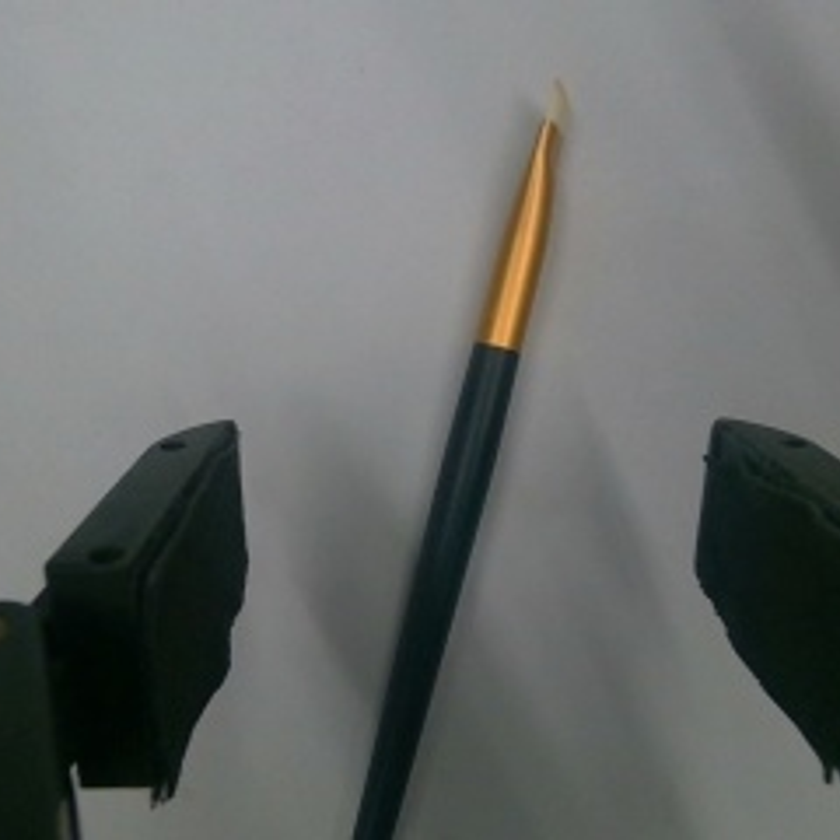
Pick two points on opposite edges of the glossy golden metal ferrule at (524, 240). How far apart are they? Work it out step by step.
Real span ≈ 3.7 cm
Opposite edges: (498, 343), (554, 123)
Apparent span = √((554 - 498)² + (343 - 123)²) = 227 px
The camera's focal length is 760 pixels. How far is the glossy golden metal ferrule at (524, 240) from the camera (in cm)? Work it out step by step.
Depth = focal length · real span / apparent span = 760 · 3.7 / 227 = 12.4 cm
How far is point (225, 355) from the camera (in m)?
0.125
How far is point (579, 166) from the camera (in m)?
0.124
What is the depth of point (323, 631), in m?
0.125
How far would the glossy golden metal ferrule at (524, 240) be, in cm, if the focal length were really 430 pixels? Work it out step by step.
Depth = focal length · real span / apparent span = 430 · 3.7 / 227 = 7.0 cm
